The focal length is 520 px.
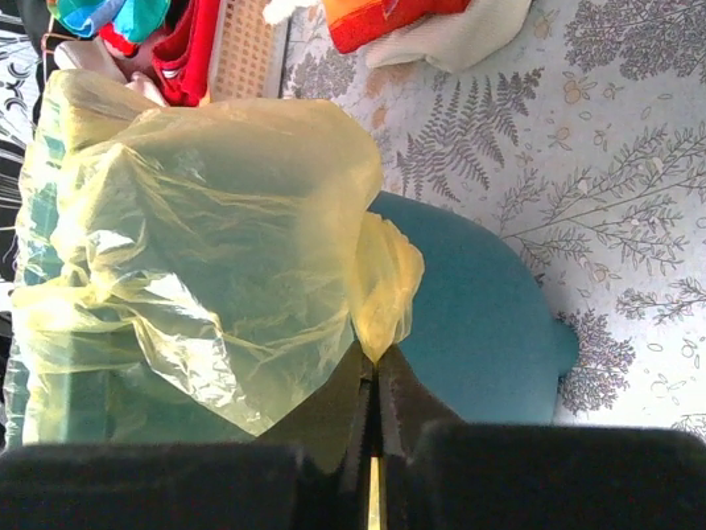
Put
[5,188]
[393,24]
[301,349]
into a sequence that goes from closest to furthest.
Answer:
1. [301,349]
2. [393,24]
3. [5,188]

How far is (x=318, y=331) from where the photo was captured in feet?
0.465

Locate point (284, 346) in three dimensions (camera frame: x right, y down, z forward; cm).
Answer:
(-1.8, 2.2, 13.8)

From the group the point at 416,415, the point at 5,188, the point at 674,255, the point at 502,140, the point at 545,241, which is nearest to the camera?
the point at 416,415

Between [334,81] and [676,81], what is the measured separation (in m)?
0.378

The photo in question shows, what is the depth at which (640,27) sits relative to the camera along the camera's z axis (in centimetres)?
29.5

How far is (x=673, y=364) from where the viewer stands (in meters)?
0.260

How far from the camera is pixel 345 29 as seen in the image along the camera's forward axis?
1.583 feet

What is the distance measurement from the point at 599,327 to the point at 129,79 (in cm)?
62.2

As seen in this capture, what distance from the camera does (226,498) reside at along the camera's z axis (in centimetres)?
3.1

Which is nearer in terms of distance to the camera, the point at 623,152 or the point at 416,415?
the point at 416,415

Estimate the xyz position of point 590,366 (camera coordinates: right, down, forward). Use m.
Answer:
(0.142, 0.061, 0.298)

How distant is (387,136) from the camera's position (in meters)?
0.491

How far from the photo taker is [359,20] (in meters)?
0.451

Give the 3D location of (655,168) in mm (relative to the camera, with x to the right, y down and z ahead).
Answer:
(169, -54, 280)

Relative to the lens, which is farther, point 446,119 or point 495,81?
point 446,119

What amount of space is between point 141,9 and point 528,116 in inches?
19.27

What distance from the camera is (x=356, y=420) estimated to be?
8.5cm

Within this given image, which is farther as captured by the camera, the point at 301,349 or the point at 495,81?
the point at 495,81

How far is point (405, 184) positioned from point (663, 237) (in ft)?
0.759

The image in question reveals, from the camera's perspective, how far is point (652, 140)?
283mm

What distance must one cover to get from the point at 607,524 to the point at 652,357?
0.934ft

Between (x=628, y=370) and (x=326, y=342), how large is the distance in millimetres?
216
